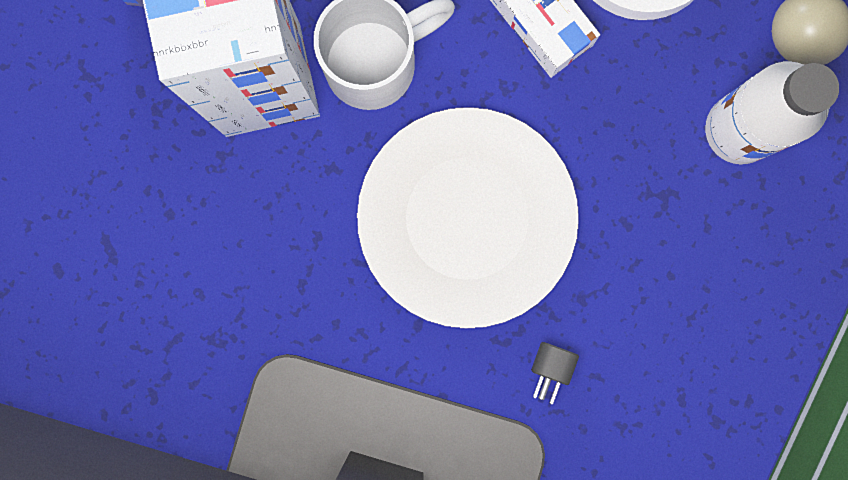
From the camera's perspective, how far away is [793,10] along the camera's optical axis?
0.83 m

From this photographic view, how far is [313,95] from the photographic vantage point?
33.42 inches

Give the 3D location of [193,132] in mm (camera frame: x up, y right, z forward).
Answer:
(80, -171, 875)

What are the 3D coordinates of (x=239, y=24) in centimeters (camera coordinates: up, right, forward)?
(12.0, -10.3, 65.6)

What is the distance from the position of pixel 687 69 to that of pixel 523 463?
0.32 meters

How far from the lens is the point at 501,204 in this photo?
867 millimetres

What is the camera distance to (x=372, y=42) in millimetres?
874

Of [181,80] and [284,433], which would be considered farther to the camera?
[284,433]

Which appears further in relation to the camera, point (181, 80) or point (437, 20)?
point (437, 20)

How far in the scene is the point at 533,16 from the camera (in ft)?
2.76

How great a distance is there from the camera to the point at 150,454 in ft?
2.49

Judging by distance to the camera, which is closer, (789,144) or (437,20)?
(789,144)

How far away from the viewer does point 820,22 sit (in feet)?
2.70

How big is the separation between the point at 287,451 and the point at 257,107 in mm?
250

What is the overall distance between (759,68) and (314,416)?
41.8 centimetres

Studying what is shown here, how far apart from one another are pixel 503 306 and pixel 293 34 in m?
0.25

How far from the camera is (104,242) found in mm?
870
